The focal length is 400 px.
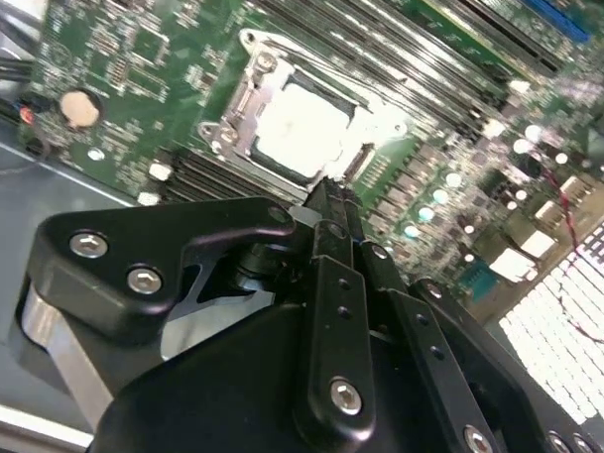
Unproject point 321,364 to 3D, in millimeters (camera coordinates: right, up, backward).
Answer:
(3, -23, -66)

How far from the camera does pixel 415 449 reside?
66mm

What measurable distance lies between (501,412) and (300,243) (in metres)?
0.065

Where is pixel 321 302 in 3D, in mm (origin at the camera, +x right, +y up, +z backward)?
(4, -16, -82)

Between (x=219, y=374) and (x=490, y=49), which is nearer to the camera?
(x=219, y=374)

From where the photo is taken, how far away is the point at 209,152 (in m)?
0.232

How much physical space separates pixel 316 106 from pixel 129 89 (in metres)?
0.104

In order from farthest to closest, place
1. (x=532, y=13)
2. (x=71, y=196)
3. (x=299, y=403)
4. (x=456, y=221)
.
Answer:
(x=456, y=221)
(x=71, y=196)
(x=532, y=13)
(x=299, y=403)

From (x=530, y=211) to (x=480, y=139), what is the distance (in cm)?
6.5

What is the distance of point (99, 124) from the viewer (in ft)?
0.737

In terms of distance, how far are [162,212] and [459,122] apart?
0.184m

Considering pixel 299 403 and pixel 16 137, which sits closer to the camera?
pixel 299 403

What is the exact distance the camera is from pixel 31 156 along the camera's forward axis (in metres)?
0.228

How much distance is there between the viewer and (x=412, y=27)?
0.195 m

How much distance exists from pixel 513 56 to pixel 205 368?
8.43 inches

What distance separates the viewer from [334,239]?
0.118 meters

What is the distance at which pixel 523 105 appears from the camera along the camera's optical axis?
215 mm

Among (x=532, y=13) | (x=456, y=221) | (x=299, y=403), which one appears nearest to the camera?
(x=299, y=403)

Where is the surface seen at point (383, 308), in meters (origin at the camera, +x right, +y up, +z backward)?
(0.021, -0.021, -0.100)

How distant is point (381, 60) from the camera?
20.4 cm

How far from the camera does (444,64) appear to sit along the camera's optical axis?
20.4 cm

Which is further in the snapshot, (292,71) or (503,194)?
(503,194)

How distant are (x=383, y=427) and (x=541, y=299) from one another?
7.84 inches
